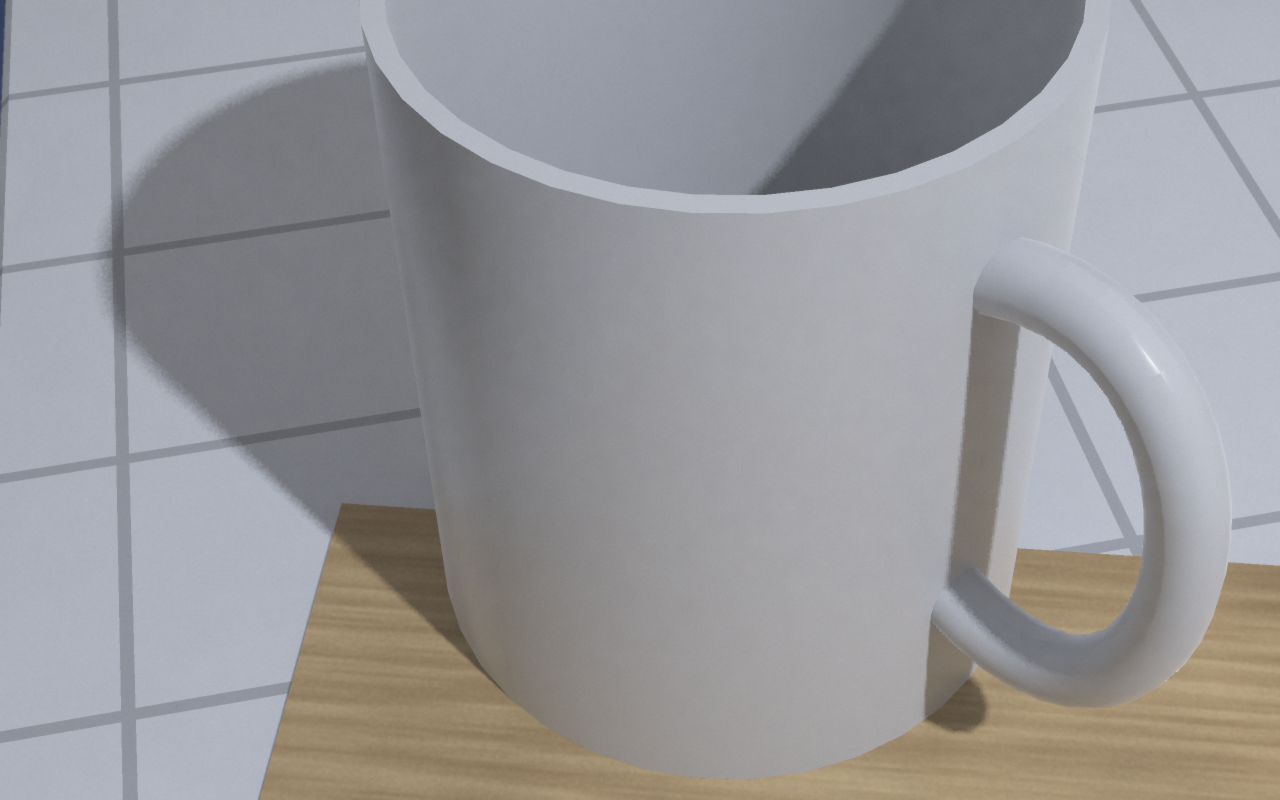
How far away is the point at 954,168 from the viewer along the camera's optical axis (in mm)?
218

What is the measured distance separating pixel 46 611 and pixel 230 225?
9.4 cm

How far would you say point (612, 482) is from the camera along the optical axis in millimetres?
250

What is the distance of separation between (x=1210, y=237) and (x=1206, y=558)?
0.507ft

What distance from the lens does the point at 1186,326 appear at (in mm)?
357

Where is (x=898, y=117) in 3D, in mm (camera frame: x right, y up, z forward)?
(39, 43, 304)

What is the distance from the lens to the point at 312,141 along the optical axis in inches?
15.71

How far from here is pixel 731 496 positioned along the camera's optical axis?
0.25 m

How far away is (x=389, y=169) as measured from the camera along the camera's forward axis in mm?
248

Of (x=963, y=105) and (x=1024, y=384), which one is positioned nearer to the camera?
(x=1024, y=384)

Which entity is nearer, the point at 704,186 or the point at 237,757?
the point at 237,757

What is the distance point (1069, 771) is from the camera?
29.3cm

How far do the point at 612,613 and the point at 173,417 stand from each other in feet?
0.37

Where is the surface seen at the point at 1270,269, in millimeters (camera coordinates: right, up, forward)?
(116, 24, 366)

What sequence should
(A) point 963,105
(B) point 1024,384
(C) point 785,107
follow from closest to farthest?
(B) point 1024,384 → (A) point 963,105 → (C) point 785,107

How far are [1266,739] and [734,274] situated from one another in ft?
0.42

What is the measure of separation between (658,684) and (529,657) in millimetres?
22

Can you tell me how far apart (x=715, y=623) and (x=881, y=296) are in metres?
0.06

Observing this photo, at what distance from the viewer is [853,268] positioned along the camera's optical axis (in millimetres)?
222

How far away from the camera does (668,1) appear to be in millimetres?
299

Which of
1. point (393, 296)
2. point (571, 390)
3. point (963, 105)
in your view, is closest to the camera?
point (571, 390)

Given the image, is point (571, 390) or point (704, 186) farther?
point (704, 186)

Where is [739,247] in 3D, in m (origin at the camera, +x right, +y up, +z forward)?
(0.011, 0.017, 0.217)
